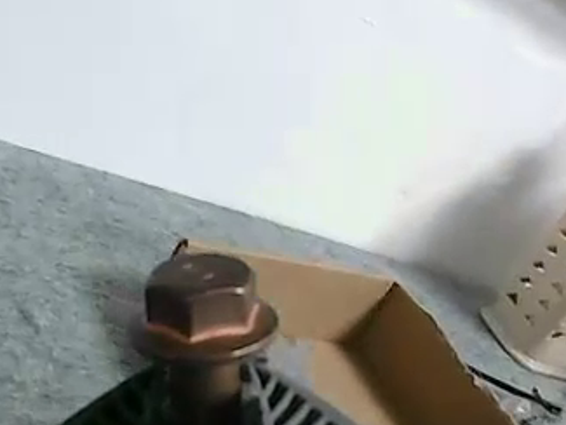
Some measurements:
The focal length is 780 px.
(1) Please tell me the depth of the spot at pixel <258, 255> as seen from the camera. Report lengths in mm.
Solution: 404 millimeters, roughly.
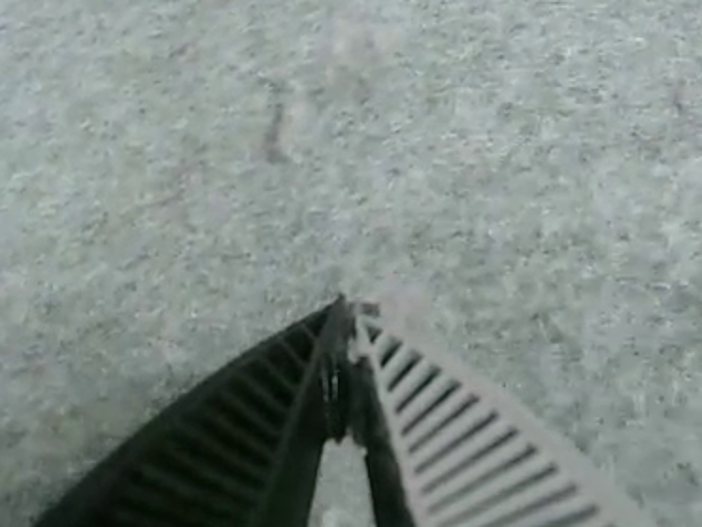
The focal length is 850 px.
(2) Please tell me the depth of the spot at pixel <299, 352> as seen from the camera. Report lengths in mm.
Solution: 126 millimeters, roughly.
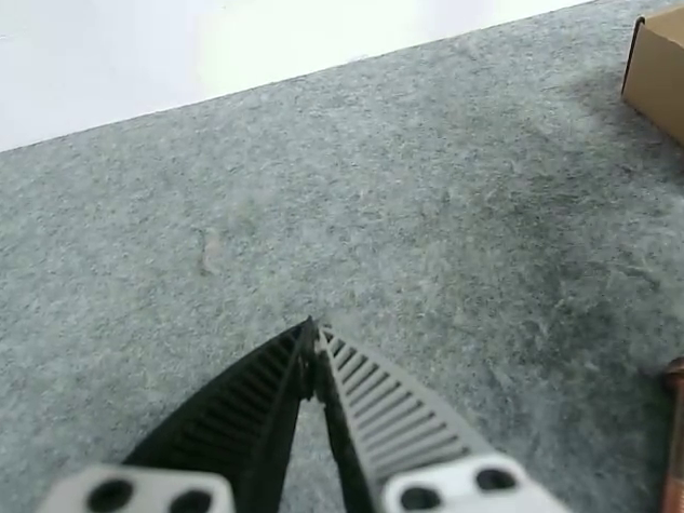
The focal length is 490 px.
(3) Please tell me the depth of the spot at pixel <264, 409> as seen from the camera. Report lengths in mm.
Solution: 96 millimeters, roughly.
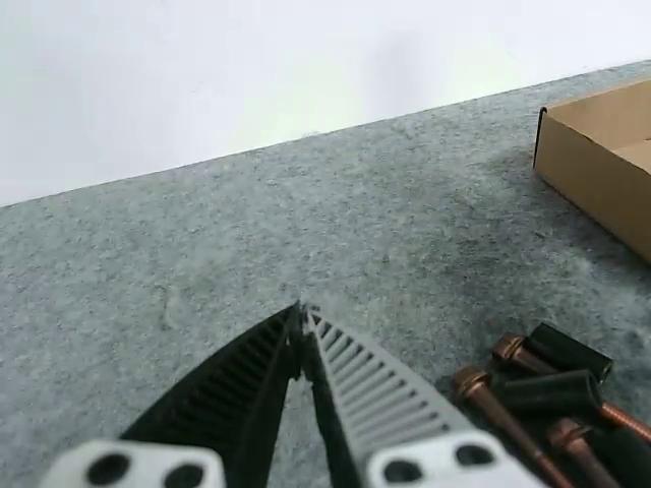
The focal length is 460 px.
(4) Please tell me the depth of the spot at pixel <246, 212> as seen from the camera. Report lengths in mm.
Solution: 378 millimeters, roughly.
